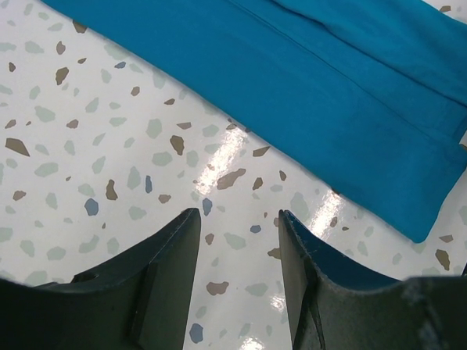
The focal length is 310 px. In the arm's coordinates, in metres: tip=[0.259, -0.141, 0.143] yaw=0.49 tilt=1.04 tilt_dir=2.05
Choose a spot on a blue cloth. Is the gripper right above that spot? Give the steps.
Blue cloth: pixel (358, 91)
Where the gripper would land: (240, 221)
Offset right in the image ≈ 0.119 m
Offset up in the image ≈ 0.132 m
Image right, in the arm's axes = (cos(yaw), sin(yaw)) = (cos(0.49), sin(0.49)) = (0.882, 0.471)
Image up, in the arm's axes = (-sin(yaw), cos(yaw)) = (-0.471, 0.882)
Move = offset right × image right + offset up × image up = 0.119 × (0.882, 0.471) + 0.132 × (-0.471, 0.882) = (0.043, 0.172) m
Target = tip + move = (0.259, -0.141) + (0.043, 0.172) = (0.302, 0.031) m
Length of the move = √(0.043² + 0.172²) = 0.177 m
Lined up (within 0.02 m)? 0.177 ≥ 0.02, so no
